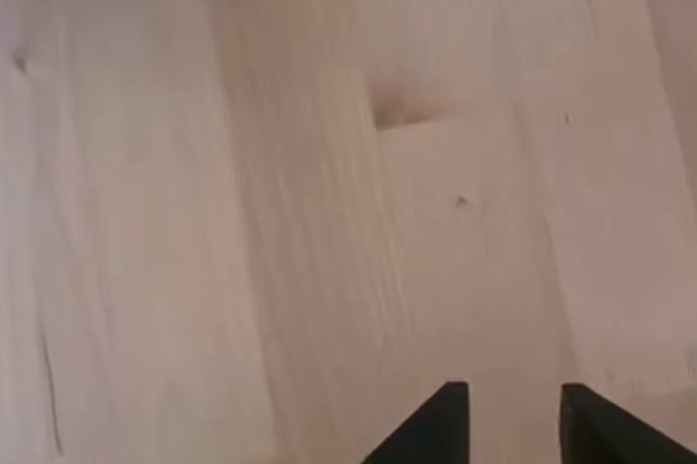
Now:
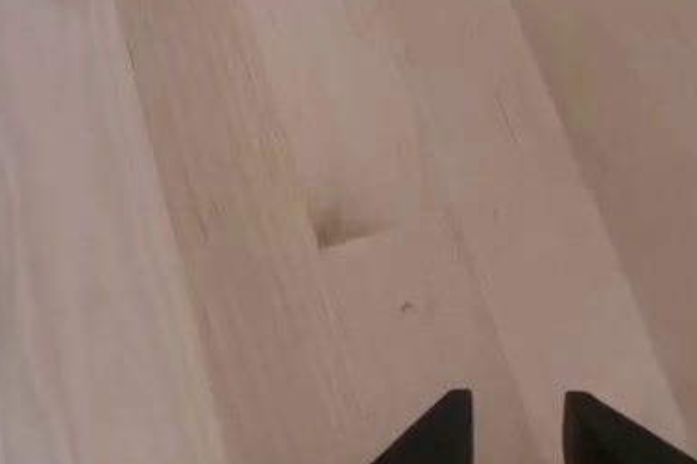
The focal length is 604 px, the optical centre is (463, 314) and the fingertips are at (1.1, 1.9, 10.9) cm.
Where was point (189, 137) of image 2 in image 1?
out of view
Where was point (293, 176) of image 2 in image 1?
[356, 50]
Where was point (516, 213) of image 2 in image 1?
[589, 118]
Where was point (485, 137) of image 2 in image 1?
[566, 30]
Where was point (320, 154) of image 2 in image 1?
[389, 28]
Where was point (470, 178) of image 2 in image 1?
[545, 73]
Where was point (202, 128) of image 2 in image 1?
out of view
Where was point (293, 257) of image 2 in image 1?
[347, 139]
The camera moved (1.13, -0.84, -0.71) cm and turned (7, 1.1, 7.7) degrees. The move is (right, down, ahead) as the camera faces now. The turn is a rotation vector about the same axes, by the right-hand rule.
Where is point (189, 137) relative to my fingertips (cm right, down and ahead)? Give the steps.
Match in image 1: out of view, so can't triangulate
Depth ≈ 21.4 cm
Right of the camera = (x - centre x) × depth / focal length = (189 - 463) × 21.4 / 604 = -9.7 cm
Down from the camera = (y - centre y) × depth / focal length = (137 - 314) × 21.4 / 604 = -6.3 cm
From the fingertips = (right, down, depth) - fingertips = (-9.7, -6.3, 21.4) - (1.1, 1.9, 10.9) = (-10.8, -8.2, 10.5) cm
Would closing now pinch that exact spot? no
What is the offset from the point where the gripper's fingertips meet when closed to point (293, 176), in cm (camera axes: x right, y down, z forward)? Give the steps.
Match in image 1: (356, 50)
Lens distortion: small
With the camera's turn undone = (356, 50) rotated by (-7, -1.1, -7.7) degrees = (321, 149)
Shift in x = 321 - 293 = 28 px
Pixels from centre = 321 - 463 = -142 px
Depth = (focal length × move right - pixels from centre × move ahead) / shift = (604 × 1.13 - (-142) × (-0.71)) / 28 = (682.52 - 100.82) / 28 = 581.7 / 28 = 20.8 cm
Right of the camera = (x - centre x) × depth / focal length = (293 - 463) × 20.8 / 604 = -5.9 cm
Down from the camera = (y - centre y) × depth / focal length = (176 - 314) × 20.8 / 604 = -4.8 cm
From the fingertips = (right, down, depth) - fingertips = (-5.9, -4.8, 20.8) - (1.1, 1.9, 10.9) = (-7.0, -6.7, 9.9) cm
Would closing now pinch that exact spot? no
